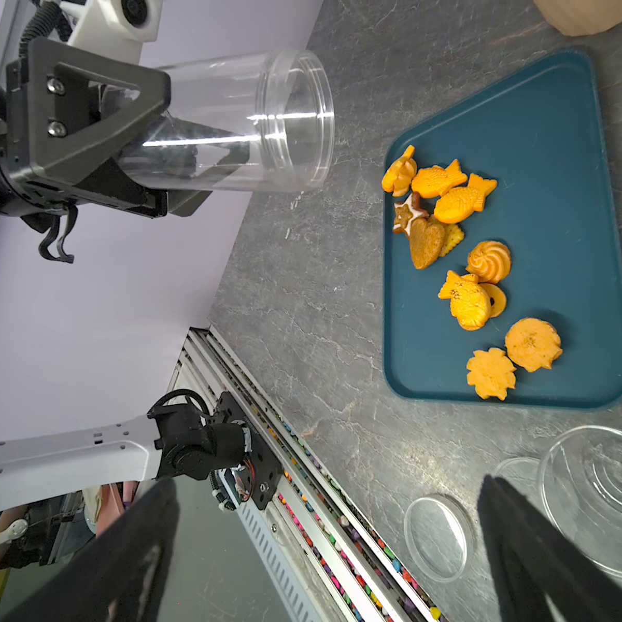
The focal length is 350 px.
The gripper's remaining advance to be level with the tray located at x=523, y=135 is 32.0 cm.
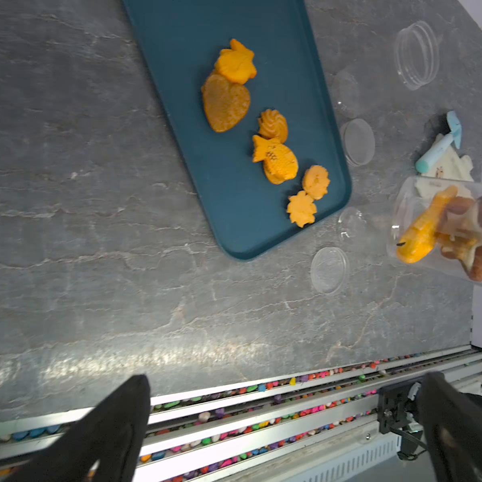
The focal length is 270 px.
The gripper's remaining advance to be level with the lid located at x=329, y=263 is 26.7 cm.
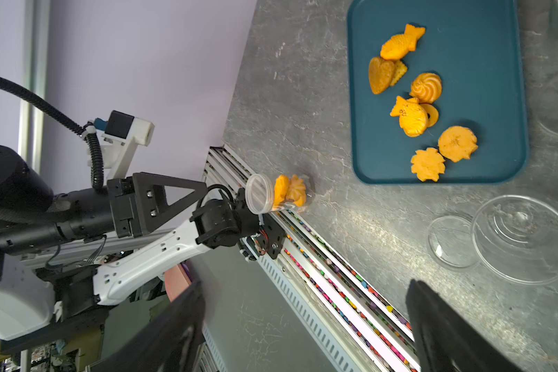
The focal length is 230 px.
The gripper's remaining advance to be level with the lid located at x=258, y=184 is 27.5 cm.
